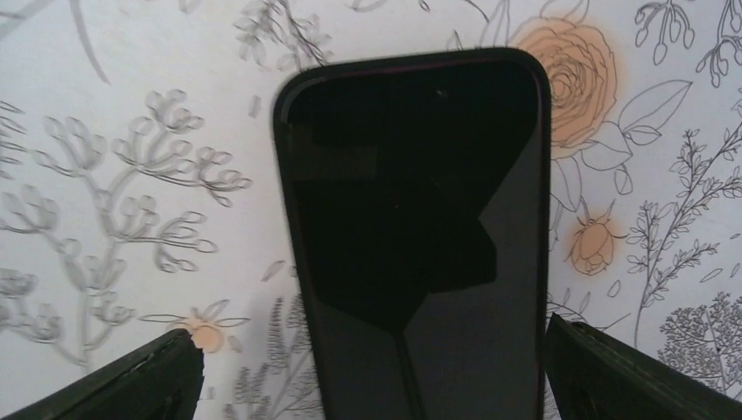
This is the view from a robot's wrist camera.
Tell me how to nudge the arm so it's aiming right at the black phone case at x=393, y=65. 3 mm to the right; 64 mm up.
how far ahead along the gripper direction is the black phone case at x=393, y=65 Around 38 mm.
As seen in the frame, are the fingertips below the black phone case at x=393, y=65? Yes.
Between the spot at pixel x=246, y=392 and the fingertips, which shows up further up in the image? The fingertips.
